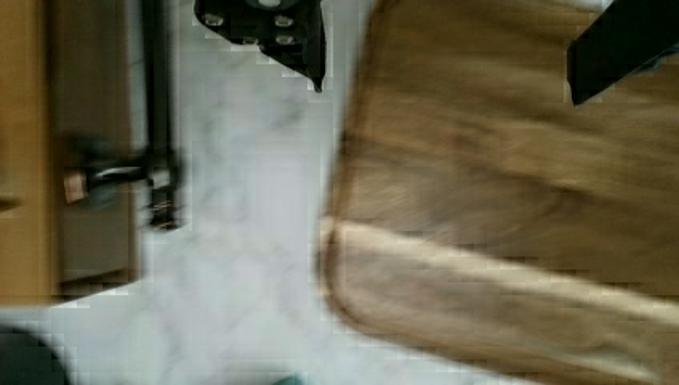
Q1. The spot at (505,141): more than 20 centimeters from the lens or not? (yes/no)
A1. yes

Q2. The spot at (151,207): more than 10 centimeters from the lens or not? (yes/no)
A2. yes

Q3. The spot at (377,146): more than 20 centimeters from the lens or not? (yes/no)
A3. yes

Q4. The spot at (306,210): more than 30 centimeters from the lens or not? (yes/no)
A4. yes

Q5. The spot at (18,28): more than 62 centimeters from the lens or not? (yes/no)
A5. no

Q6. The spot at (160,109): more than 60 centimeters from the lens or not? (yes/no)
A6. no

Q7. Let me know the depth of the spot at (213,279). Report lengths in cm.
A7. 40.9 centimeters

